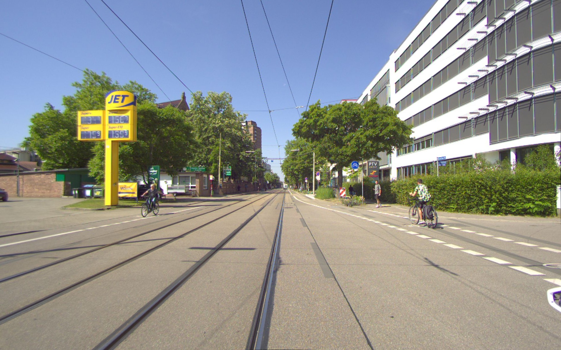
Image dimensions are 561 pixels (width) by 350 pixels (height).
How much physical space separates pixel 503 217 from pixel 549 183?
14.2 ft

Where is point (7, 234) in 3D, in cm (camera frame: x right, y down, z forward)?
(-832, 168, 869)

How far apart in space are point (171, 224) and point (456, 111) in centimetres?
2816

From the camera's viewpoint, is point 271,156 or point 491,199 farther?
point 271,156

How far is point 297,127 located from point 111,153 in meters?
17.7

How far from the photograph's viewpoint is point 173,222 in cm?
1070

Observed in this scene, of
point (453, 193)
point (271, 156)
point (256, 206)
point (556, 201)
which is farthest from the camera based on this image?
point (271, 156)

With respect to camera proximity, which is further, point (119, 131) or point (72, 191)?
point (72, 191)

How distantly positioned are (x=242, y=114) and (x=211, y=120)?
650 inches

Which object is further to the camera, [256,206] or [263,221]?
[256,206]

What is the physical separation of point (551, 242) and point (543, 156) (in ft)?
41.6

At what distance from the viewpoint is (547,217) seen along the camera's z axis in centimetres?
1071

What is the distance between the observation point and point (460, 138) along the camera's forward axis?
27095 mm

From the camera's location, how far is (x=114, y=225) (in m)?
10.1

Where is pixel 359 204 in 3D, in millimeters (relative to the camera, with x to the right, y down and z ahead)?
(4818, 1676, 17971)

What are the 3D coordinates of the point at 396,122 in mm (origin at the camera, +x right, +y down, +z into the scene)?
(8747, -4050, 22148)

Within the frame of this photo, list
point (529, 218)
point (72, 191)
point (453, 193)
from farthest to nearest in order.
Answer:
point (72, 191) → point (453, 193) → point (529, 218)

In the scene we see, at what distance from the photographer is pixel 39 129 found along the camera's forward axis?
1486 inches

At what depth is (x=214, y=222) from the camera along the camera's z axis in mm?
10475

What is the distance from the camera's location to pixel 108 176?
20.2 metres

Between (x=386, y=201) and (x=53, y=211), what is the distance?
792 inches

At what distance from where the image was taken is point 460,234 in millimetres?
7583

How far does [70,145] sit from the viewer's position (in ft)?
119
